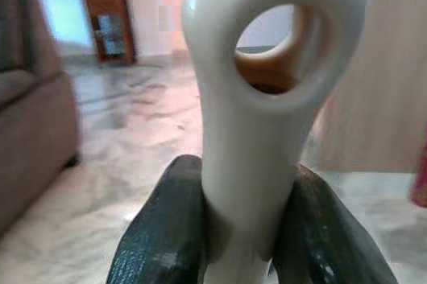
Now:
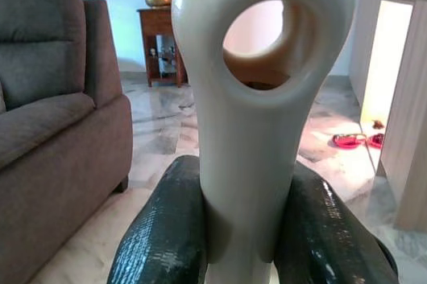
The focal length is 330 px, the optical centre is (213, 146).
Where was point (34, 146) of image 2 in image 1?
out of view
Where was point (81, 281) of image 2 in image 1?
[40, 243]
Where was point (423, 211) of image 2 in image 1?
[338, 153]
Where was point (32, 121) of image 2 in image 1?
out of view
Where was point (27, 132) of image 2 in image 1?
out of view
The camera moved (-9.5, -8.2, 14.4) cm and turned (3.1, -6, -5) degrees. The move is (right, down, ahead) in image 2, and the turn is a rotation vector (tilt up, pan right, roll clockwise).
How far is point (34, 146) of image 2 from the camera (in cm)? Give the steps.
Same point in image 1: out of view, so can't triangulate
Depth ≈ 93.9 cm
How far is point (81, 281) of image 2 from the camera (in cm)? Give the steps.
Same point in image 1: (40, 243)
Lens distortion: small
Without the rotation = (40, 243) rotated by (-3.1, 6, 5) degrees = (71, 244)
Parallax in y = 244 − 281 = -37 px
Pixels from centre = 244 − 146 = 98 px
Depth = (focal length × move down − pixels from centre × move ahead) / parallax = (330 × (-8.2) − 98 × 14.4) / (-37) = (-2706 − 1411.2) / (-37) = -4117.2 / (-37) = 111.3 cm
